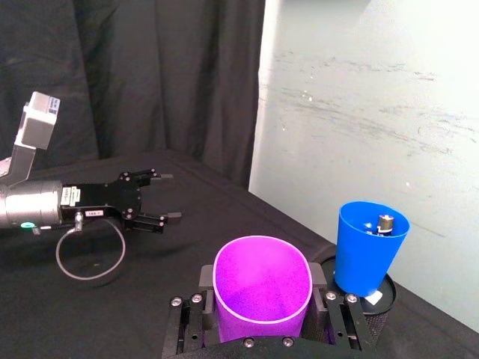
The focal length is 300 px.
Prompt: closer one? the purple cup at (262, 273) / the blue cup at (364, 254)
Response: The purple cup, by the look of it.

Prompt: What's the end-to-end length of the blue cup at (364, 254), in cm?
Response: Approximately 9.1 centimetres.

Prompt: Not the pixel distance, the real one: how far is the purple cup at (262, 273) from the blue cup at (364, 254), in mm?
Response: Around 140 millimetres.

